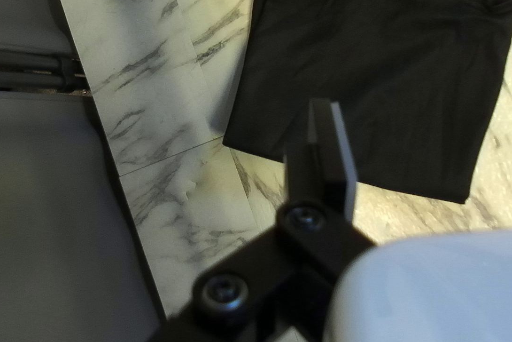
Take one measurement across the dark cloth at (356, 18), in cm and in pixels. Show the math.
True span: about 27.1 cm
Edge pixels: (253, 7), (510, 36)
Span in pixels = sqrt((510 - 253)^2 + (36 - 7)^2) = 259 px
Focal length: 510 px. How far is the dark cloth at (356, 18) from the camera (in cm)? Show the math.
Distance from the camera = focal length * true span / span in pixels = 510 * 27.1 / 259 = 53.4 cm
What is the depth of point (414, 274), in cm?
7.1
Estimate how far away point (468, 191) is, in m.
0.523
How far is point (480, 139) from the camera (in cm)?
51.8
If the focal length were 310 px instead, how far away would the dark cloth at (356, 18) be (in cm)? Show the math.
Distance from the camera = focal length * true span / span in pixels = 310 * 27.1 / 259 = 32.4 cm
